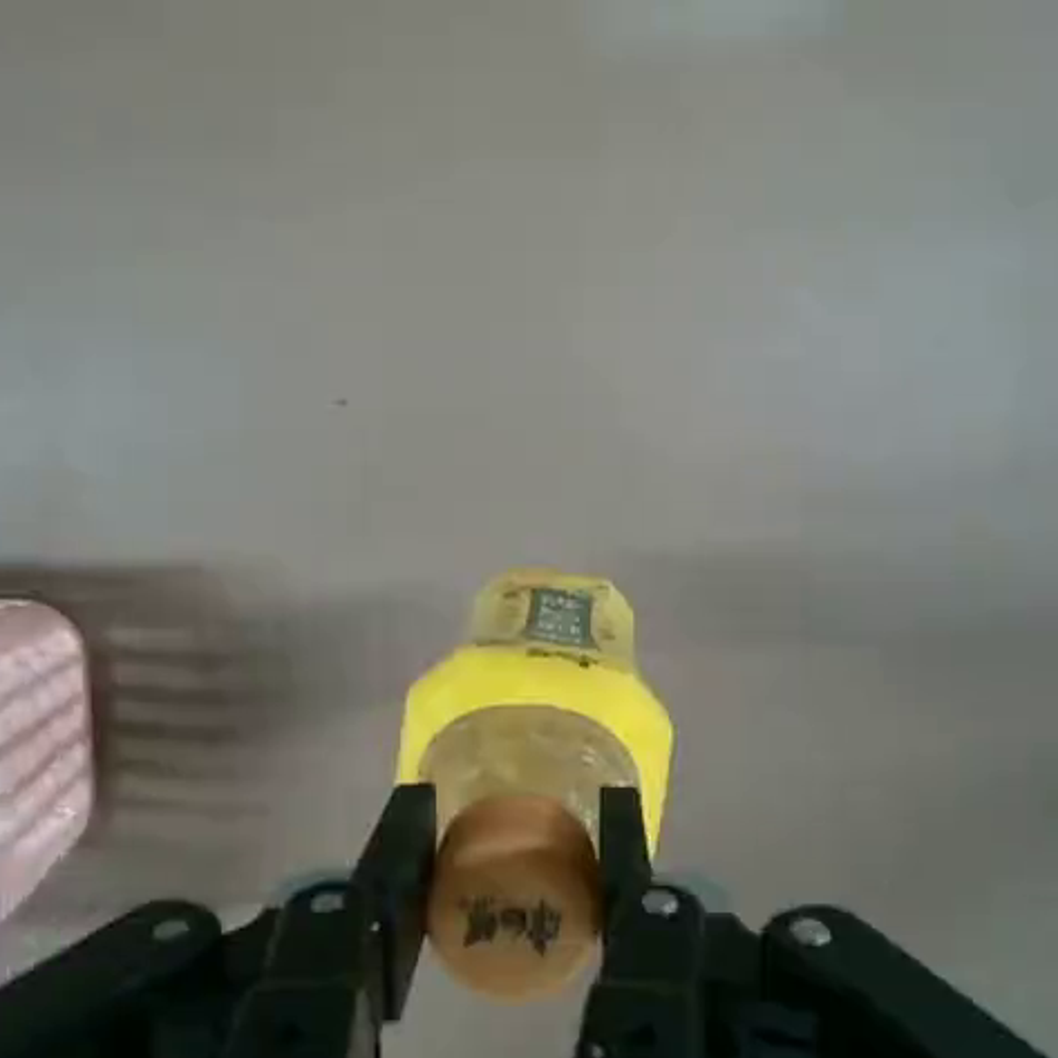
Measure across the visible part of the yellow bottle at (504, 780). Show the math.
Real size ~ 5.7 cm
Edge pixels: (399, 766), (663, 802)
Apparent size = sqrt((663 - 399)**2 + (802 - 766)**2) = 266 px
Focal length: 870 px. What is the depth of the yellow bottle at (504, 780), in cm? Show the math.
Depth = focal length * real size / apparent size = 870 * 5.7 / 266 = 18.6 cm
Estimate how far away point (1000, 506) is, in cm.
54.2
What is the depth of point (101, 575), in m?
0.504
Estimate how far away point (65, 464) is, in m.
0.497
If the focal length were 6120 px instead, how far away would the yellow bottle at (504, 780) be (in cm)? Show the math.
Depth = focal length * real size / apparent size = 6120 * 5.7 / 266 = 131.1 cm
